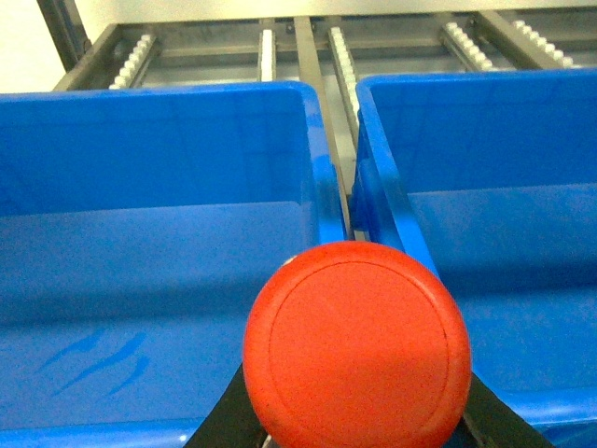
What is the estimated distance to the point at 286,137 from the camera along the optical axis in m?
0.403

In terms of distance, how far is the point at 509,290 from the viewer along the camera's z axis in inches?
15.98

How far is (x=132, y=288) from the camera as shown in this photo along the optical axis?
40.5 cm

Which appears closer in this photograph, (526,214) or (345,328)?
(345,328)

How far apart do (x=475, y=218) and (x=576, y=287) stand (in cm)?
12.8

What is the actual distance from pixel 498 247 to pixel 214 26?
84.3 centimetres

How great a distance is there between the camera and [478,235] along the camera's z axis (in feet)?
1.478

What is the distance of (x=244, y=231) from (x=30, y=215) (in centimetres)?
27.3

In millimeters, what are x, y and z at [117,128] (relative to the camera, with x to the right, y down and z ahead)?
(-197, -109, 385)

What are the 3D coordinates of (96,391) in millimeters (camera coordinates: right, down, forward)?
(-188, 140, 333)

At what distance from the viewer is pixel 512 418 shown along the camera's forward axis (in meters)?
0.064

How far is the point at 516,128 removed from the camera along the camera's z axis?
42.5cm

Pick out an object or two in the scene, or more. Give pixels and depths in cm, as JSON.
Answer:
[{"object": "round red-capped push button", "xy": [356, 359], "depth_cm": 6.2}]

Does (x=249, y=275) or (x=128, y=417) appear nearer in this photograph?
(x=128, y=417)

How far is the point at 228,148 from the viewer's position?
40.9 centimetres

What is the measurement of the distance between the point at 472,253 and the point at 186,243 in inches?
13.04

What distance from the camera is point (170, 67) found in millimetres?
945
